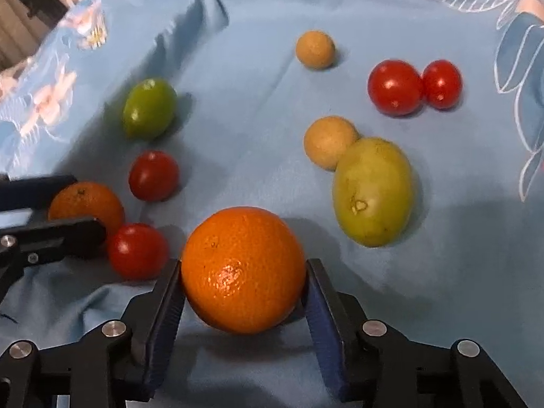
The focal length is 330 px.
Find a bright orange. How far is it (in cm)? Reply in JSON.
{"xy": [244, 258], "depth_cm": 9.8}
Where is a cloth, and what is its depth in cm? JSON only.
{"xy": [506, 258], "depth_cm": 10.0}
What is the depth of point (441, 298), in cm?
10.5
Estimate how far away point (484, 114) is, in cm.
14.4
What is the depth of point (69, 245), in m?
0.131
